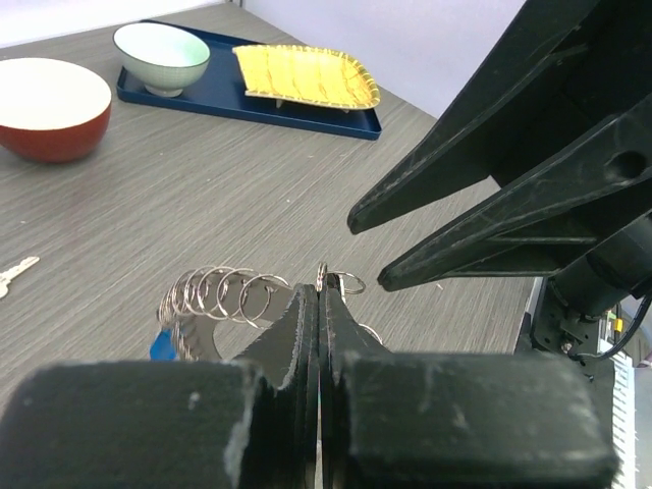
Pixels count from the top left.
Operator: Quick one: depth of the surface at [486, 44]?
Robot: approximately 61.6 cm
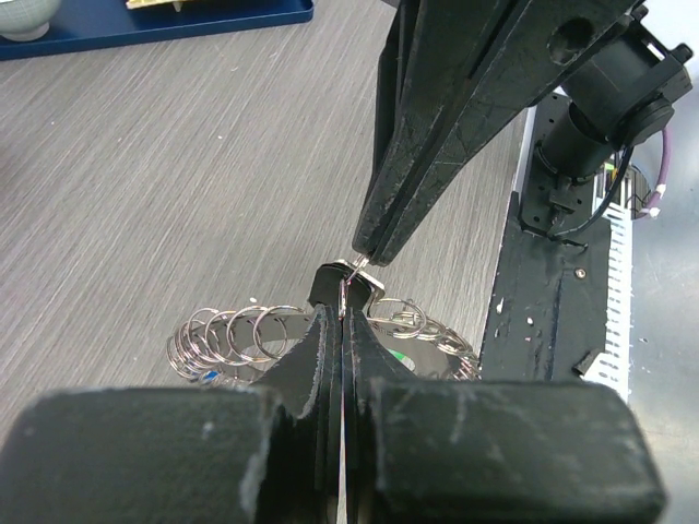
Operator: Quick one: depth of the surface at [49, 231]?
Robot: approximately 34.6 cm
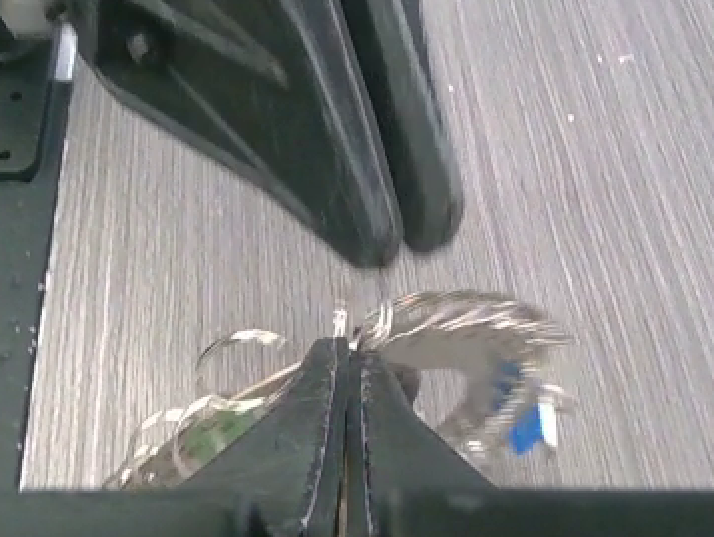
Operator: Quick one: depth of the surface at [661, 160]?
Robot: approximately 44.4 cm
